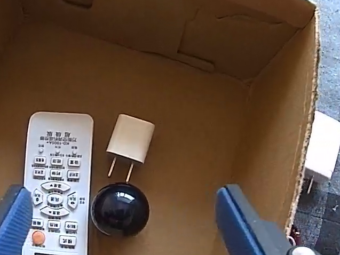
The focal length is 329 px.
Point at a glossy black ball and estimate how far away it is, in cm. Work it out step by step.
Position in the image: (120, 210)
Edge pixels: (91, 209), (149, 209)
Span in pixels = 149 − 91 = 58 px
Physical span ≈ 3.7 cm
Distance from the camera = focal length × physical span / span in pixels = 329 × 3.7 / 58 = 21.0 cm
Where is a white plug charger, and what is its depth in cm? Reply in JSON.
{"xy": [131, 139], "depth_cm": 22.3}
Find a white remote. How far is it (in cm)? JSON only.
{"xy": [57, 204], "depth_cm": 21.2}
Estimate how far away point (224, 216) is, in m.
0.10
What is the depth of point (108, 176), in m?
0.23
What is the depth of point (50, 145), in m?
0.22
